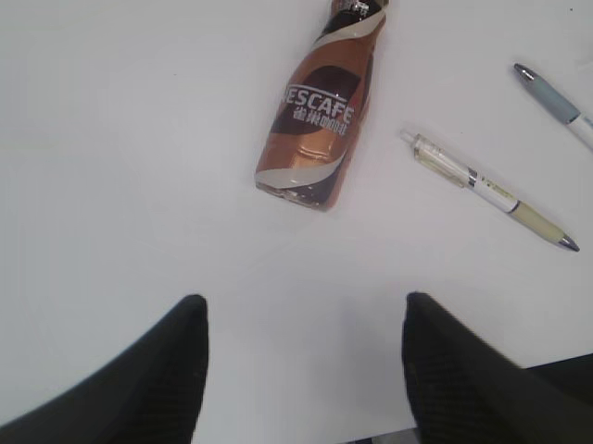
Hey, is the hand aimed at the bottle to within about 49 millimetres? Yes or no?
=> yes
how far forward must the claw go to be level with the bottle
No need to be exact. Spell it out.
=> one hundred eighty-four millimetres
